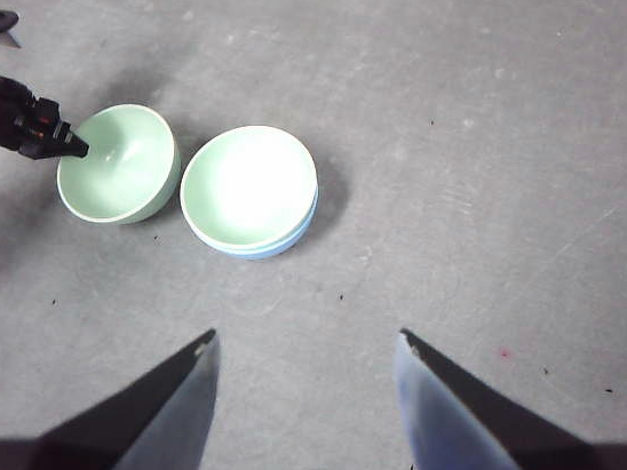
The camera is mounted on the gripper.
Could you estimate how far the point at (569, 350) is from the camera in inches? Roughly is fine. Reply in plain English. Roughly 19 inches.
When you look at this photo, can you tell me which of the two, the point at (247, 452) or the loose bowl located at (119, 162), is positioned farther away from the camera that took it? Reply in plain English. The loose bowl located at (119, 162) is the farther one.
From where this photo was taken, how far away is the point at (268, 72) in inches? Roughly is fine. Reply in plain English. That's 26 inches.
Which is the closer of the two, the point at (401, 436) or the point at (44, 31)? Reply in plain English. The point at (401, 436) is closer.
What's the distance from my viewpoint to the point at (541, 127) in inches? Roughly is fine. Reply in plain English. I'd estimate 23 inches.
